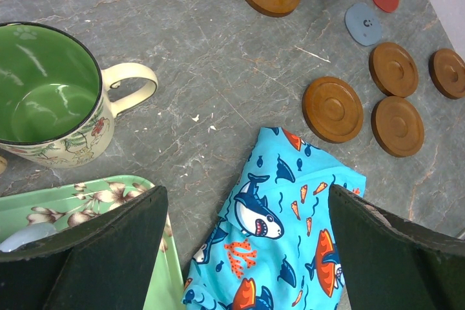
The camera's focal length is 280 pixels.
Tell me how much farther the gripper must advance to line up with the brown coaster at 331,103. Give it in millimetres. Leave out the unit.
265

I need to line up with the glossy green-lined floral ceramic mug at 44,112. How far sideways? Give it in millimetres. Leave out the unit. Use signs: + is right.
-220

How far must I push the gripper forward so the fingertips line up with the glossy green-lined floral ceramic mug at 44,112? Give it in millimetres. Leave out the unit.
148

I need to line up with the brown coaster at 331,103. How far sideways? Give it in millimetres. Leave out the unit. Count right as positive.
+134

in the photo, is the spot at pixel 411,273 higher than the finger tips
no

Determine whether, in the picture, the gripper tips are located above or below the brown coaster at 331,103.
below

